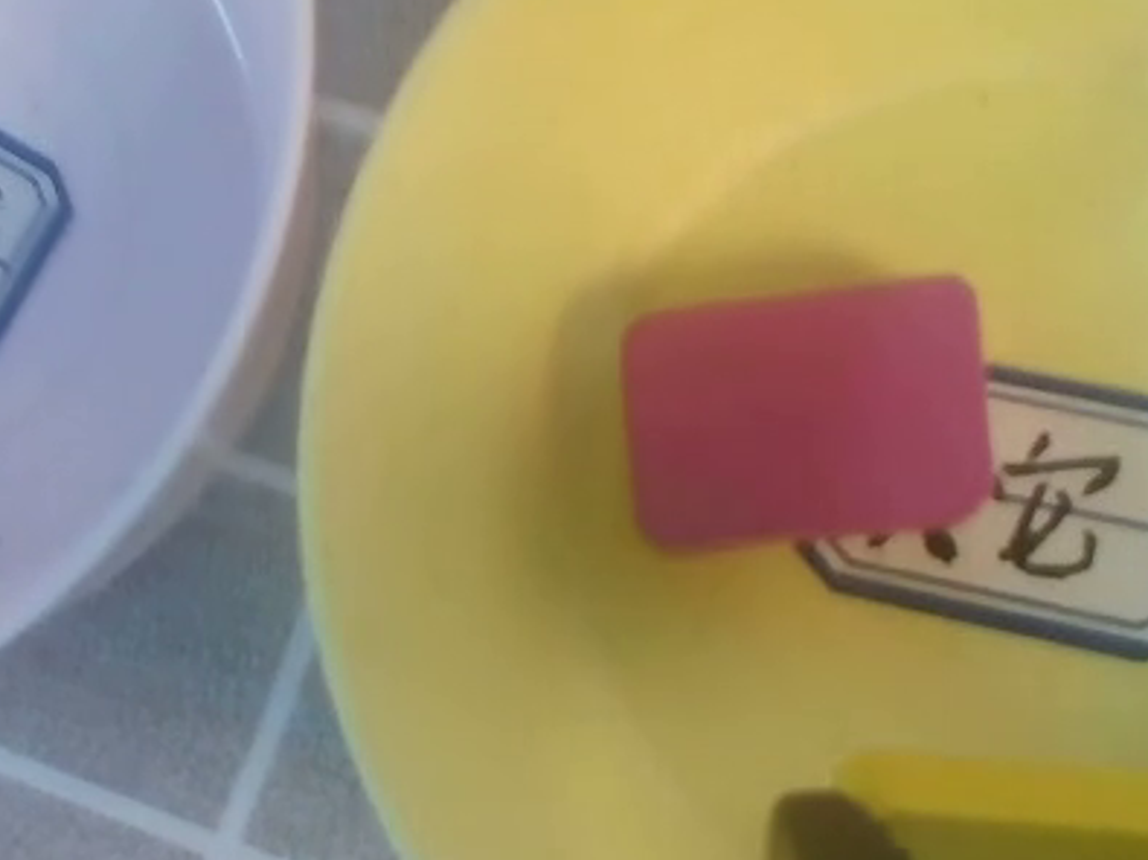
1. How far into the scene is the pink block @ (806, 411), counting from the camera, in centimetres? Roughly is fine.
17cm
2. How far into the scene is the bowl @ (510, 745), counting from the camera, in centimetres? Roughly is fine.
16cm
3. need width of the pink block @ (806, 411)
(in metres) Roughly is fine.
0.02m
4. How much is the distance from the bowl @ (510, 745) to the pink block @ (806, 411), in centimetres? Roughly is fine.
4cm
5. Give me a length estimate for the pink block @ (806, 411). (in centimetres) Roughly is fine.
3cm
